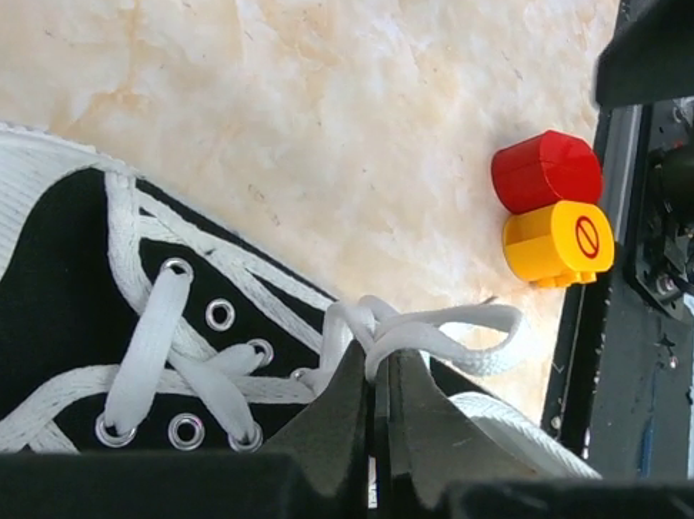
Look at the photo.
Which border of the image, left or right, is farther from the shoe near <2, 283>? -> right
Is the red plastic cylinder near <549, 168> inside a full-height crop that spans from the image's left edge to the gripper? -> no
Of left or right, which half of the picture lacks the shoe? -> right
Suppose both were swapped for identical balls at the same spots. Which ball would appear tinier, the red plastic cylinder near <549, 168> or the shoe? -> the red plastic cylinder
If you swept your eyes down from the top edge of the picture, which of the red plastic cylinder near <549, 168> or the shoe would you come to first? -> the red plastic cylinder
